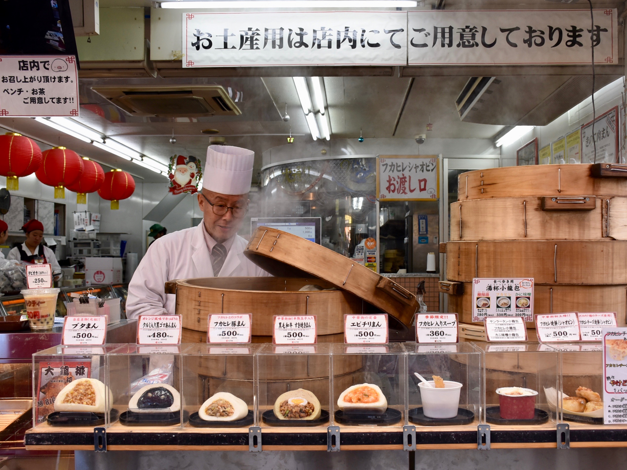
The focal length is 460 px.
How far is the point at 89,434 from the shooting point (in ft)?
4.55

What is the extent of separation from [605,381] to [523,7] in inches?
98.6

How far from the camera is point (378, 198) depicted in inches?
242

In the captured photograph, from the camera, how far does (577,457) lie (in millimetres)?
1474

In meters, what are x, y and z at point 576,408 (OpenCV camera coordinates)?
(0.82, 0.54, 1.42)

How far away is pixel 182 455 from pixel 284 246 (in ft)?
2.59

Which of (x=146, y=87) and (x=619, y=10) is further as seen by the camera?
(x=146, y=87)

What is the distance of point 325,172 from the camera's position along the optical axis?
669 centimetres

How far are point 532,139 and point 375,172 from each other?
2.08 meters

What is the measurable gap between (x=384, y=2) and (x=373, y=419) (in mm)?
2575

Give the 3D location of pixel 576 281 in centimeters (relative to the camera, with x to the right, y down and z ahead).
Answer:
(100, 18, 174)

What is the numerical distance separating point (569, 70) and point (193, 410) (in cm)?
298

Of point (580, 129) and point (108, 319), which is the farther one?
point (580, 129)

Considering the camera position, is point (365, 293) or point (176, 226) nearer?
point (365, 293)

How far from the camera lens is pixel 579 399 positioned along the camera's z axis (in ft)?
4.75

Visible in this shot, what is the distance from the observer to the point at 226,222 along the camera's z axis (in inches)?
118

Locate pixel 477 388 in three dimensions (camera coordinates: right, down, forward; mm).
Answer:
(533, 499, 1494)

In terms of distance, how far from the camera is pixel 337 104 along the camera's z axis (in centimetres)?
561

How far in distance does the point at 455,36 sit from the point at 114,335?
8.59 ft

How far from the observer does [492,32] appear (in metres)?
2.85

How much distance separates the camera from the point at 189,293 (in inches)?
68.4

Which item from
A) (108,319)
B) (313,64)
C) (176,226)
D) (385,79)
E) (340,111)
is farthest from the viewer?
(176,226)

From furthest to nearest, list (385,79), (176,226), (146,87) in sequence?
(176,226) > (385,79) > (146,87)
